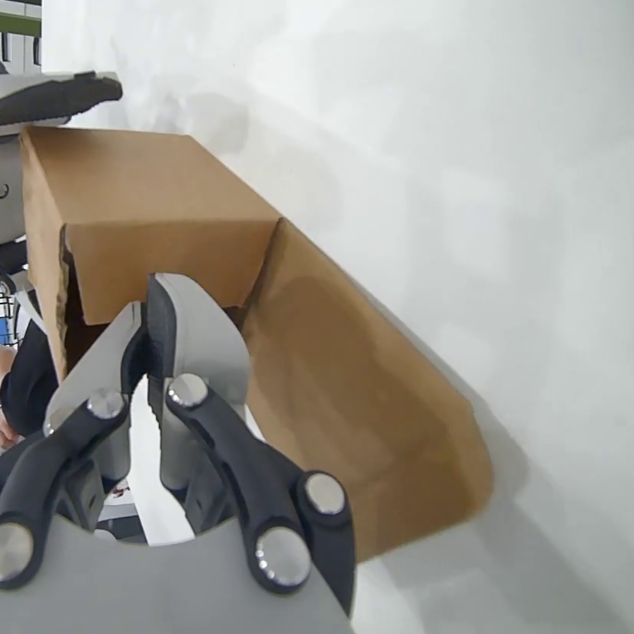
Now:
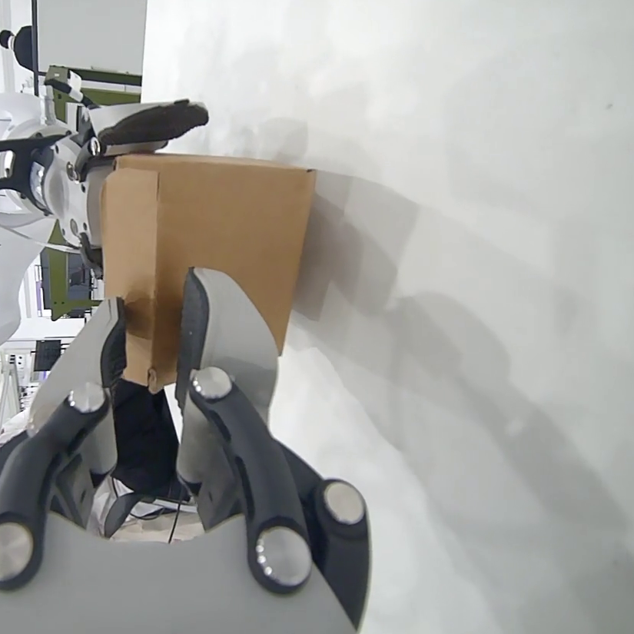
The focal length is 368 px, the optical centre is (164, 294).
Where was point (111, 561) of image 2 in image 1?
on the gripper
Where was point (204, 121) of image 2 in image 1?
[116, 96]
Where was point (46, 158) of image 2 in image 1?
out of view
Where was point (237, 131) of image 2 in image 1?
[160, 97]
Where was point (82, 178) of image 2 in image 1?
out of view
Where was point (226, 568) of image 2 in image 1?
on the gripper
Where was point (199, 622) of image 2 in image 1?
on the gripper
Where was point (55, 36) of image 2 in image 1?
out of view
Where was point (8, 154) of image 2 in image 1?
out of view
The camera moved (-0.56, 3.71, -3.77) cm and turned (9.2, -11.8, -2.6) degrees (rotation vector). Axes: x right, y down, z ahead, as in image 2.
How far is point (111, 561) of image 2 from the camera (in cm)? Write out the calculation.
Same point in image 1: it moves with the camera, so can't triangulate
Estimated depth ≈ 5.6 cm
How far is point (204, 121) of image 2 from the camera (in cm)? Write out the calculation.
Same point in image 1: (116, 96)
Lens distortion: small
Corrected for the turn = (116, 96) rotated by (-9.2, 11.8, 2.6) degrees = (200, 167)
Disparity in y = 167 − 121 = 46 px
Pixels from centre = 167 − 294 = -127 px
Depth = (focal length × move down − pixels from centre × move ahead) / disparity = (368 × 3.71 − (-127) × (-3.77)) / 46 = (1365.28 − 478.79) / 46 = 886.49 / 46 = 19.3 cm
